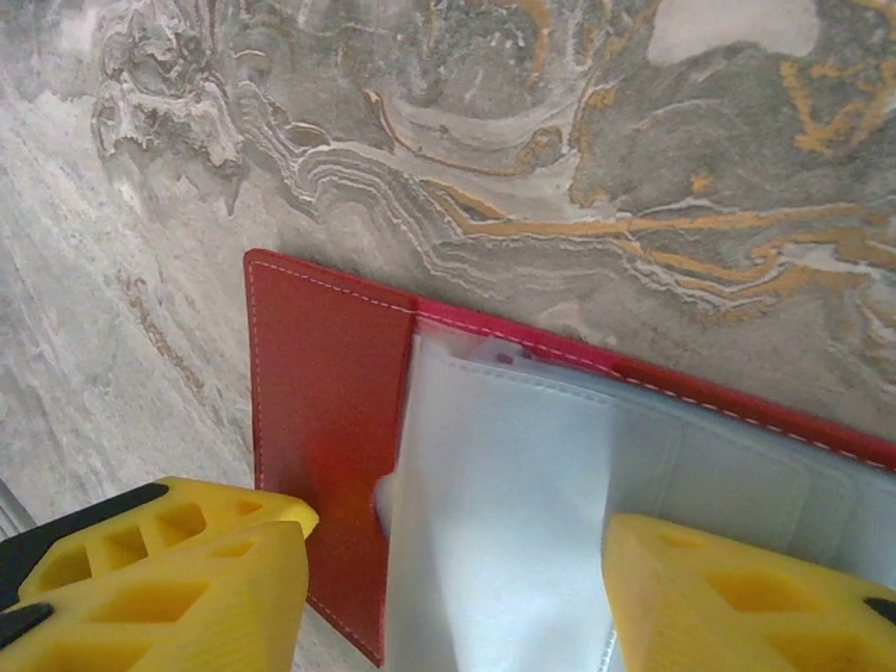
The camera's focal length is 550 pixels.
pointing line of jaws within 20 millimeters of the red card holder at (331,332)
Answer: nope
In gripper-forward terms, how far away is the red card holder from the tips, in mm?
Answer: 51 millimeters
